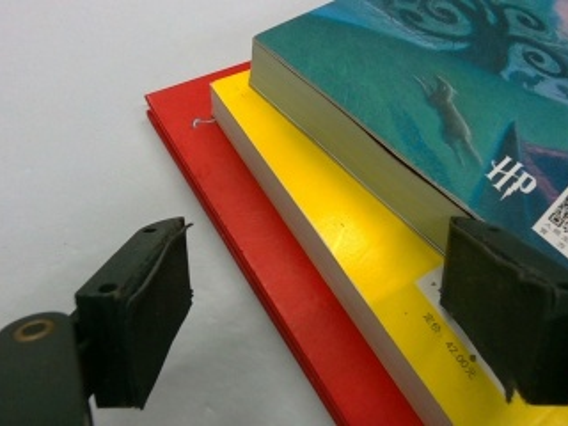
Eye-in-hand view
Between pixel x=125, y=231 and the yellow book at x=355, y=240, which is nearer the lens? the yellow book at x=355, y=240
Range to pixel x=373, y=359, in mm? about 111 mm
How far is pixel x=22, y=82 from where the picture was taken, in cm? about 16.9 cm
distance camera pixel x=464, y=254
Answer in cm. about 8.0 cm
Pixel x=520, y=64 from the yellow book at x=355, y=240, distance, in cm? about 8.6 cm
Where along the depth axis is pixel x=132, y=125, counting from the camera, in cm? about 16.3 cm
